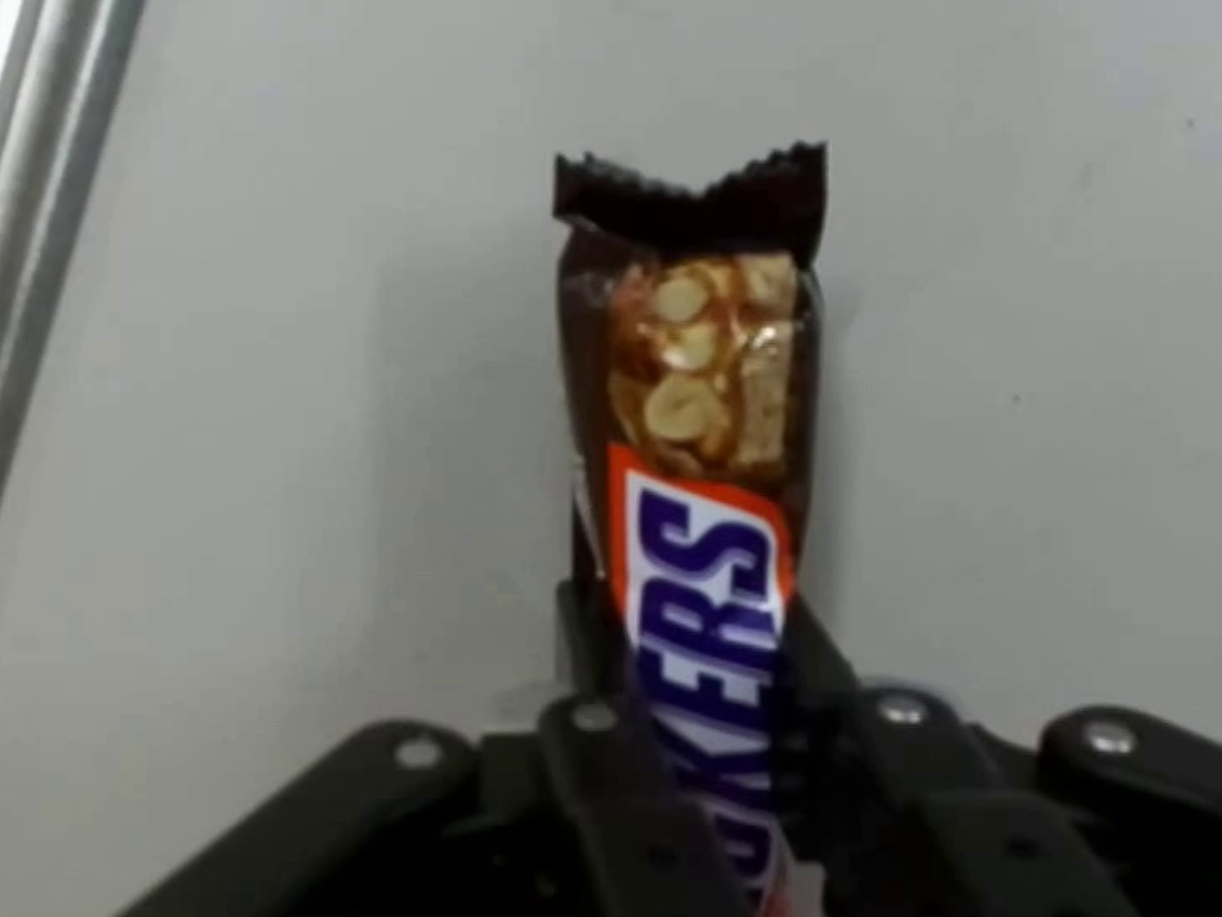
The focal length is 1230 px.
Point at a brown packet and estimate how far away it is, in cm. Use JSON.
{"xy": [687, 286], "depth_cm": 14.1}
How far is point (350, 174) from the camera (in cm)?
16.9
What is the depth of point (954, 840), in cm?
9.7
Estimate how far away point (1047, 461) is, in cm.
17.7
